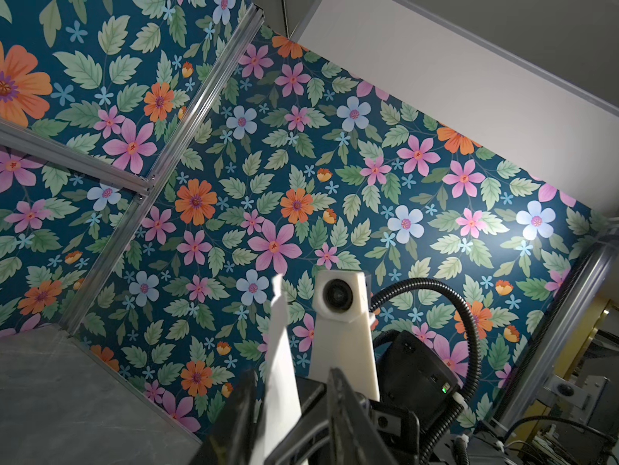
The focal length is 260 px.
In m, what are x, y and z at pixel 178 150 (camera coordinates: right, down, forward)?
(-0.367, -0.215, 0.707)

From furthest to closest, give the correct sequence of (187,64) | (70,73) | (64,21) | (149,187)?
(149,187) → (187,64) → (70,73) → (64,21)

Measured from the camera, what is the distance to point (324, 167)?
70.1cm

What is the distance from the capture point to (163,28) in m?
0.510

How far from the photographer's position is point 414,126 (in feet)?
2.303

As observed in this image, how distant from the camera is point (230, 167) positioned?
71.4 cm

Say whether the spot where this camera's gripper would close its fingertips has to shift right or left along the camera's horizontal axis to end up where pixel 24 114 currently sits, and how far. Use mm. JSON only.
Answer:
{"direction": "left", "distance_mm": 441}

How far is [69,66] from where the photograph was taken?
0.402 m

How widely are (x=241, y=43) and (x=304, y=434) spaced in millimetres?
847

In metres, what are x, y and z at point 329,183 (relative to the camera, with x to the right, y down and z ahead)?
(0.050, -0.121, 0.698)

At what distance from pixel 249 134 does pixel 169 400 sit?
2.326ft

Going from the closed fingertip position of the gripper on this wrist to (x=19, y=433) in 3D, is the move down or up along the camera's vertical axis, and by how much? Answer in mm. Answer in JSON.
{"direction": "down", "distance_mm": 264}

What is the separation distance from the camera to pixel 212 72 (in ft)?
2.303

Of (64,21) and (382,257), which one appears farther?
(382,257)

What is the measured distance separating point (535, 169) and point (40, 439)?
1.172 meters

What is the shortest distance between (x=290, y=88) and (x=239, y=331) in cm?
63.2

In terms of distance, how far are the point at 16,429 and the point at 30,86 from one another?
1.721ft

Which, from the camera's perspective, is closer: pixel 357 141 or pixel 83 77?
pixel 83 77

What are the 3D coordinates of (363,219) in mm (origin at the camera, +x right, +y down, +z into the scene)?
(139, -30, 690)

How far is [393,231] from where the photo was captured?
0.687 metres

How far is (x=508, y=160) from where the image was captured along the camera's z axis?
69.3 centimetres

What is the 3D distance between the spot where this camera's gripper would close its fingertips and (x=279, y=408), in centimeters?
1.6

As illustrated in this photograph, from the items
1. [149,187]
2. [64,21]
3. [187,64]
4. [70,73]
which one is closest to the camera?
[64,21]

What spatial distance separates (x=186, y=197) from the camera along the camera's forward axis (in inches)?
28.10

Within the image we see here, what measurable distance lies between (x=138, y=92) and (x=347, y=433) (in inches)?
26.97

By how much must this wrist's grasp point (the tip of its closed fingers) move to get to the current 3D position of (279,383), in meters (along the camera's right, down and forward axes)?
(-0.007, 0.004, 0.005)

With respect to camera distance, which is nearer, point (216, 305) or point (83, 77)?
point (83, 77)
